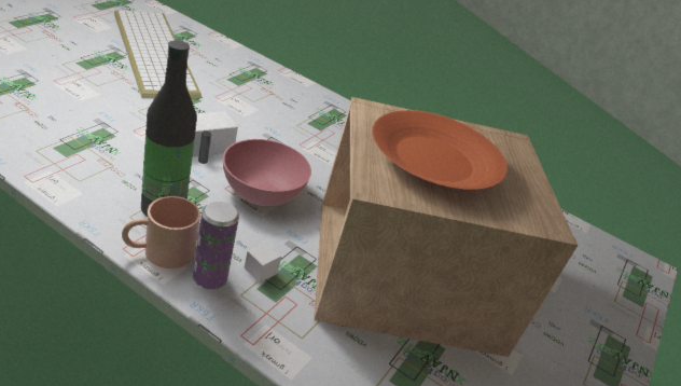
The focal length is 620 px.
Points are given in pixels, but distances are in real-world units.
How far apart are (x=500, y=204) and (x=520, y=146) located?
0.644 feet

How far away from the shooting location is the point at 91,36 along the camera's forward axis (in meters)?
1.475

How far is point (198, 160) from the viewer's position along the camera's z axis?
46.06 inches

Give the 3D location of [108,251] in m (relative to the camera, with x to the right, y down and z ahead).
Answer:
(-0.356, 0.090, 0.932)

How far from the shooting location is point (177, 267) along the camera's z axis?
0.940m

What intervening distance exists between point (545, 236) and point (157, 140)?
0.571 meters

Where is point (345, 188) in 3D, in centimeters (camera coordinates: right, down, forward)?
(0.8, -0.9, 111.0)

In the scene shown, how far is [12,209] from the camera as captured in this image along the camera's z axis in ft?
6.148

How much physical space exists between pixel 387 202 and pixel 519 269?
212 mm

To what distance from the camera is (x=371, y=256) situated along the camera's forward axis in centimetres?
84.9

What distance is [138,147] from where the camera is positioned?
3.815 ft

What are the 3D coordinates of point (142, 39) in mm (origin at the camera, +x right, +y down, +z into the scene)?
(-483, -375, 1488)

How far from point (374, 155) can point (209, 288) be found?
0.314 m

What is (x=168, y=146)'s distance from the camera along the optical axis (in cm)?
92.7

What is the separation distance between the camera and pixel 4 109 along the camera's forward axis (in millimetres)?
1155

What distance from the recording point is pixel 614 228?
264.6 centimetres
